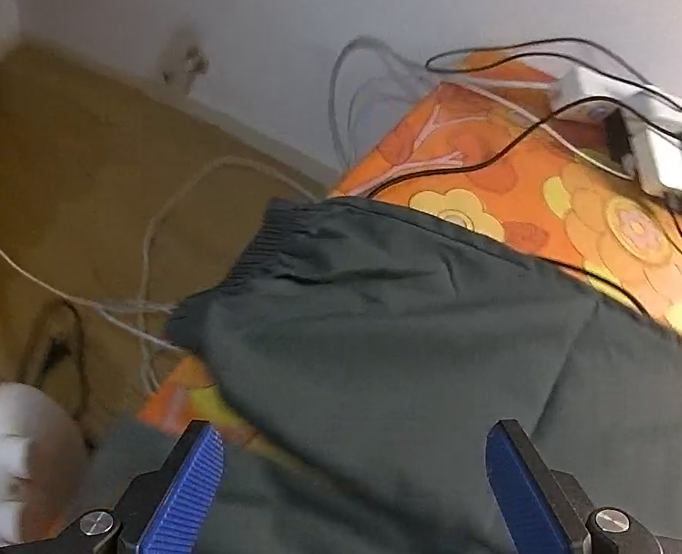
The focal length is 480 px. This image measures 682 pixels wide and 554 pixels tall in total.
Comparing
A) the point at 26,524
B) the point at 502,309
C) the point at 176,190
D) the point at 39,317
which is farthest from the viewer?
the point at 176,190

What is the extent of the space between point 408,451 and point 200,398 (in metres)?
0.101

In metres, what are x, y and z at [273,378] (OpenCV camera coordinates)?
(-0.031, 0.046, 0.213)

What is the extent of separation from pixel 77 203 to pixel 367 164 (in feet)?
1.970

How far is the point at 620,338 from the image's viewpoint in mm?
254

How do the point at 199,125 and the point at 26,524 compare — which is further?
the point at 199,125

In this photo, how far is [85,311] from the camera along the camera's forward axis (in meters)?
0.609

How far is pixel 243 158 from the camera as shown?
777mm

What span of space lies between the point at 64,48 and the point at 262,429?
113.0 centimetres

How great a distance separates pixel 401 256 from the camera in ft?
0.859

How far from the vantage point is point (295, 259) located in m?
0.251

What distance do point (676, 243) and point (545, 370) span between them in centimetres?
19.2

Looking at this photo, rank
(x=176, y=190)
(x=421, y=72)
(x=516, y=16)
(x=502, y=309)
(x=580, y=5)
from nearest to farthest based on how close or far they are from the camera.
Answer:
(x=502, y=309)
(x=580, y=5)
(x=516, y=16)
(x=421, y=72)
(x=176, y=190)

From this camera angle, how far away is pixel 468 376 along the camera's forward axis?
228 millimetres

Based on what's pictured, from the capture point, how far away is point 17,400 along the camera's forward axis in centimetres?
34.8

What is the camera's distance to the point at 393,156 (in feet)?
1.083

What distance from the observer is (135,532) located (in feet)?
0.223

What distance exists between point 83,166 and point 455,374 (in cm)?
77.6

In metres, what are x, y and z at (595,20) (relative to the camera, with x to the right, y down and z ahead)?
(0.238, -0.249, 0.356)

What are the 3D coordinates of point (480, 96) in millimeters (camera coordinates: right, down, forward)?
(120, -159, 380)

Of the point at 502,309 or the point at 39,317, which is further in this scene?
the point at 39,317

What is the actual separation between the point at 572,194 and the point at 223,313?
0.266 metres

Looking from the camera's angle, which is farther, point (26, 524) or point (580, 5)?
point (580, 5)
